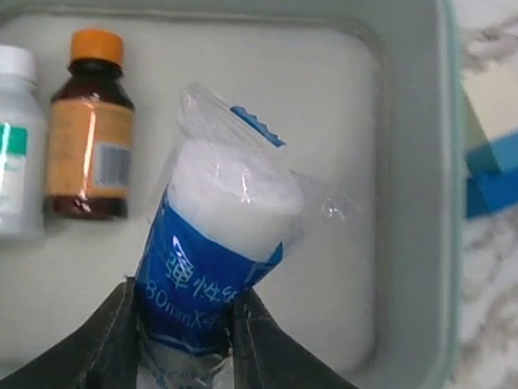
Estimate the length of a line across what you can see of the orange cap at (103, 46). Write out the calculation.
Physical size: about 2.7 cm
Opposite edges: (71, 43), (122, 48)
Apparent size = sqrt((122 - 71)^2 + (48 - 43)^2) = 51 px
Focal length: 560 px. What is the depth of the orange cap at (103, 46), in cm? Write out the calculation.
Distance from the camera = focal length * physical size / apparent size = 560 * 2.7 / 51 = 29.6 cm
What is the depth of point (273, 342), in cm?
9.9
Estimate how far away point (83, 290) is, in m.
0.318
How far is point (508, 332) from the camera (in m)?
0.332
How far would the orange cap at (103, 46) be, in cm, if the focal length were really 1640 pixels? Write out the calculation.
Distance from the camera = focal length * physical size / apparent size = 1640 * 2.7 / 51 = 86.8 cm
